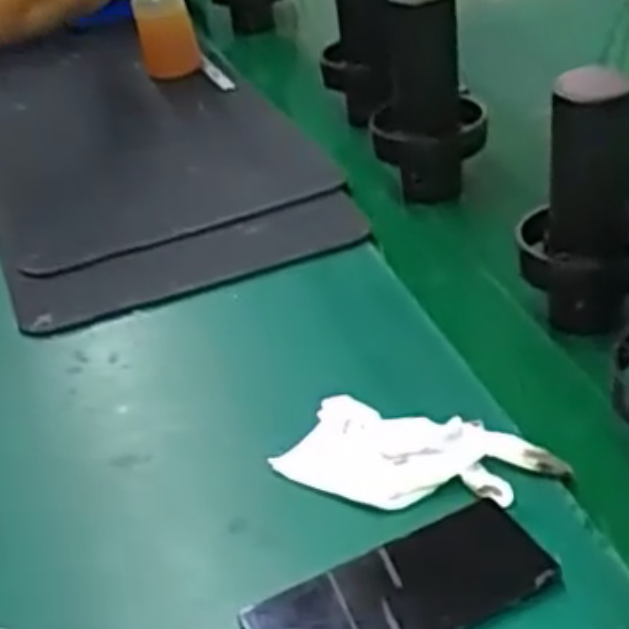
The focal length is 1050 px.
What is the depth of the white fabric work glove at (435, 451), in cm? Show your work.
Endpoints: (314, 425), (570, 475)
True size: about 15.7 cm
Size in pixels = sqrt((570 - 314)^2 + (475 - 425)^2) = 261 px
Distance from the camera = focal length * true size / size in pixels = 1050 * 15.7 / 261 = 63.2 cm
